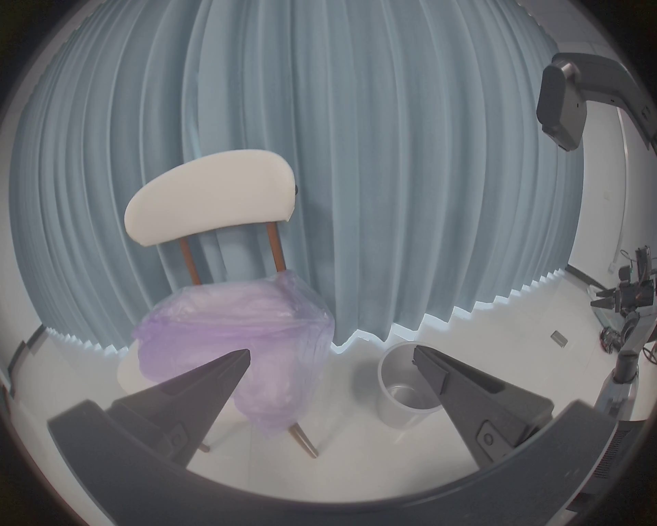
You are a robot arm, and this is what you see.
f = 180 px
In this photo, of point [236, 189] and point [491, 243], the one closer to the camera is point [236, 189].
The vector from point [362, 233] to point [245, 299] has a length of 0.448m.
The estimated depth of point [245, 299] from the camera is 0.368m.
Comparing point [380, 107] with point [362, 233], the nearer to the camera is point [380, 107].
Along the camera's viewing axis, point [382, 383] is 0.395m out.
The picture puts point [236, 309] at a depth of 0.340m.
